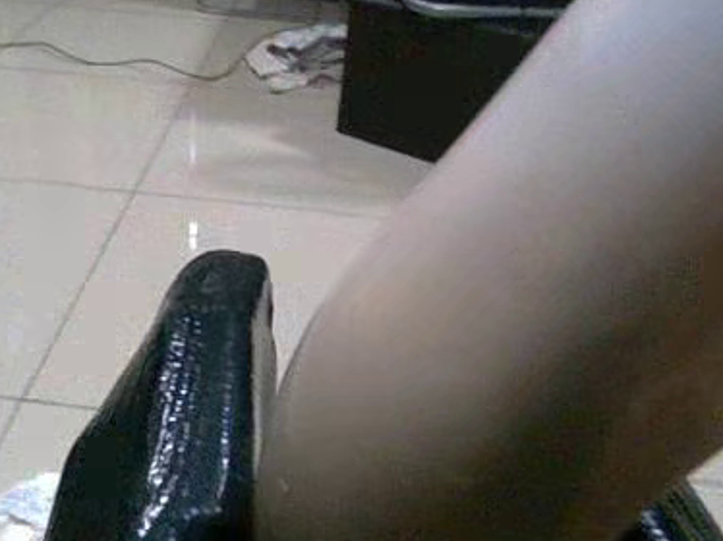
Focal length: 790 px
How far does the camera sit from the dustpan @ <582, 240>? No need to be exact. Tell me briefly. Roughly 3 inches from the viewpoint.
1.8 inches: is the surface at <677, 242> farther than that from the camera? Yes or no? Yes
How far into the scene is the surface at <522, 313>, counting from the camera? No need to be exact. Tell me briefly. 3 inches from the camera.
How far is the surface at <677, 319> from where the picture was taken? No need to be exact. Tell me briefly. 3 inches from the camera.
